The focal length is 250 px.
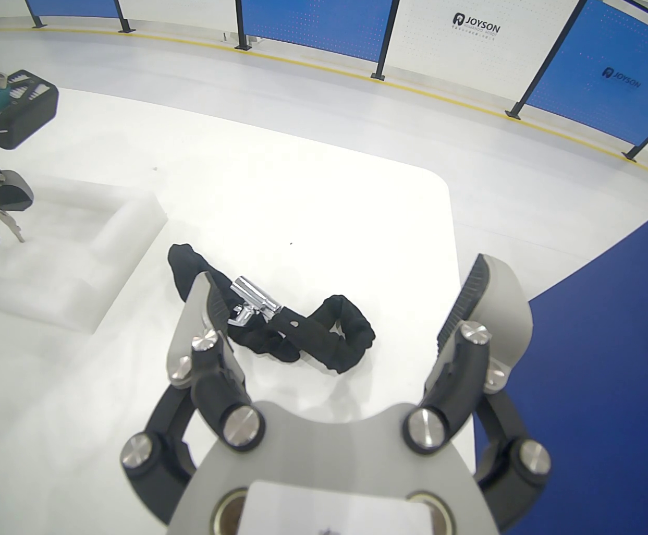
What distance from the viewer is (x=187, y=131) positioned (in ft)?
1.44

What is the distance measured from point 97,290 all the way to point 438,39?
320.5 cm

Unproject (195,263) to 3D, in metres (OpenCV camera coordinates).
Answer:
(-0.128, -0.004, 0.252)

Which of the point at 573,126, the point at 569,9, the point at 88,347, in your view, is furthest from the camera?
the point at 573,126

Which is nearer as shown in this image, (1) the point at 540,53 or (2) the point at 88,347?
(2) the point at 88,347

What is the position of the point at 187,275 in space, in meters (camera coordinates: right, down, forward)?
(-0.131, 0.007, 0.243)

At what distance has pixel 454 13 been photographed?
77.89 inches

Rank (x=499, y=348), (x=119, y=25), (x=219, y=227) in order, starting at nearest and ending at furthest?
(x=499, y=348) < (x=219, y=227) < (x=119, y=25)

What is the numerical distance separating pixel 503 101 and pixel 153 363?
11.412 feet

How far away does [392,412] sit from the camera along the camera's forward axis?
0.06m

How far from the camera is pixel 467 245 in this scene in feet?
4.13

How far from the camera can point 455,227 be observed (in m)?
1.33

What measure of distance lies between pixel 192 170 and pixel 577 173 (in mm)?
2886

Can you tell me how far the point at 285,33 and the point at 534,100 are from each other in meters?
2.64

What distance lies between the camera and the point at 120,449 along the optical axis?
19.0 centimetres

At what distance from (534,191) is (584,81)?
64.10 inches

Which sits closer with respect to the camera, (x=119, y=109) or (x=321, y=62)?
(x=119, y=109)

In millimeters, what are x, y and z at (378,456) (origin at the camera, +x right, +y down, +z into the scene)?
(13, 43, 56)

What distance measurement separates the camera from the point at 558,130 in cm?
240.3

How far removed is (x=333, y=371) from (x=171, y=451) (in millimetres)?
192

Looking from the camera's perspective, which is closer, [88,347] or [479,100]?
[88,347]

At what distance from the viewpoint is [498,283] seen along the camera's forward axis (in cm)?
8.4

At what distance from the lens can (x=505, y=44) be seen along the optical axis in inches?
79.82
